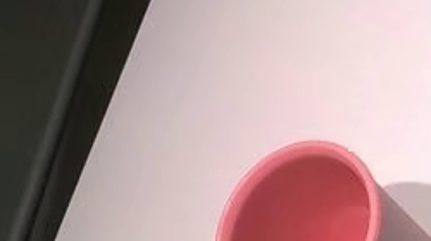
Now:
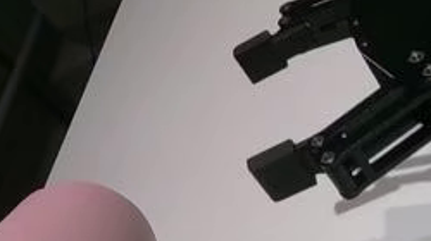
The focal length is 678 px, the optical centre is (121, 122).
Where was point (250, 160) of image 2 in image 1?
out of view
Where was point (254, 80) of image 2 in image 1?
out of view
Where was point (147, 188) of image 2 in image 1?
out of view
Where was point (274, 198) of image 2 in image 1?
out of view
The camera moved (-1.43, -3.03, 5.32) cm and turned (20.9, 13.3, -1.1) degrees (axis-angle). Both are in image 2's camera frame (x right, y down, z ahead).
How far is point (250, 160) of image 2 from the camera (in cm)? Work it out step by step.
Match in image 1: out of view, so can't triangulate
Estimated depth ≈ 24.2 cm
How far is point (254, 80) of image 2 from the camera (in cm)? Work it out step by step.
Match in image 1: out of view, so can't triangulate
Estimated depth ≈ 30.9 cm
